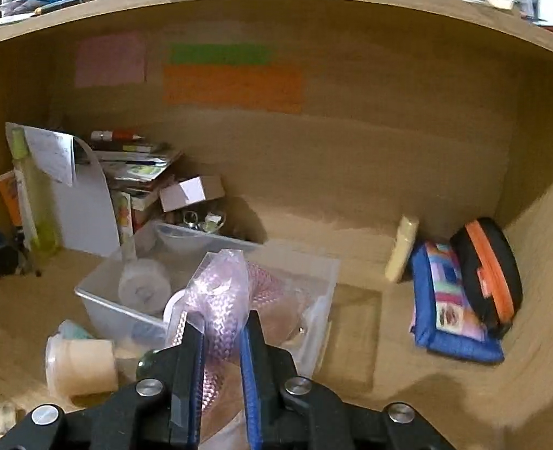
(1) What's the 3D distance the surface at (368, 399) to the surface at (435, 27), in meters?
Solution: My estimate is 0.373 m.
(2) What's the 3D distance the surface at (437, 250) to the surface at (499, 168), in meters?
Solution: My estimate is 0.157 m.
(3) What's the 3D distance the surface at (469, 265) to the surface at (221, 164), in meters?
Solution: My estimate is 0.379 m.
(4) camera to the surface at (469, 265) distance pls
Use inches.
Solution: Approximately 14.3 in.
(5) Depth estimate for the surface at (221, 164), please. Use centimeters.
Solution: Roughly 50.3 cm from the viewpoint.
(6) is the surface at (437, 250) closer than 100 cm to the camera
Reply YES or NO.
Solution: YES
